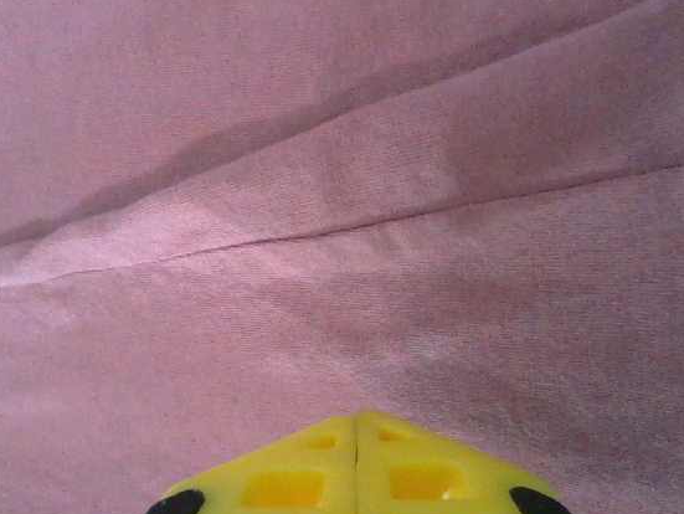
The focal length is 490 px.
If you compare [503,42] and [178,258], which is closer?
[503,42]

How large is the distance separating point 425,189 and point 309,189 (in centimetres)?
2.6

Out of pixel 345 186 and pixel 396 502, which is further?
pixel 345 186

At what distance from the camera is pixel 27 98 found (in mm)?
139

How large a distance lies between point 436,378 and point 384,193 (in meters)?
0.040

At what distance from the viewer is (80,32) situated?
0.408 ft

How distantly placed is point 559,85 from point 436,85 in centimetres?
2.1

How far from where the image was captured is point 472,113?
0.281 feet

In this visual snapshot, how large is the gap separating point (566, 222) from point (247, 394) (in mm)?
87

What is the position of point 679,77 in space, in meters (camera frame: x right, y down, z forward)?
(0.051, -0.027, 0.071)

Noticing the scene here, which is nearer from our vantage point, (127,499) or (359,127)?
(359,127)

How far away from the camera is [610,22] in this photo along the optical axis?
73 mm

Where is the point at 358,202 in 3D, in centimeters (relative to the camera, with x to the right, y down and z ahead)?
(0.3, -1.1, 10.0)

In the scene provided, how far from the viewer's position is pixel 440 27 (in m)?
0.085

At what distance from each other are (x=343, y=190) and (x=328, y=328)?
32 millimetres

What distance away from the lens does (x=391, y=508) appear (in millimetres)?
60

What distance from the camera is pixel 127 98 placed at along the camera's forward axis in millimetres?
122

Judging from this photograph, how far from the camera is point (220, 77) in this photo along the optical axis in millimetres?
108

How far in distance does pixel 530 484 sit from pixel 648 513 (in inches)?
1.66

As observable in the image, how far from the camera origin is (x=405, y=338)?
0.102m

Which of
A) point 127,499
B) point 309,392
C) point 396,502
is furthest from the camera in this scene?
point 127,499

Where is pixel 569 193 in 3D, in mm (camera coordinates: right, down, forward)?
(39, -11, 81)

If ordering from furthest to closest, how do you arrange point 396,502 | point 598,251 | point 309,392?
point 309,392 → point 598,251 → point 396,502
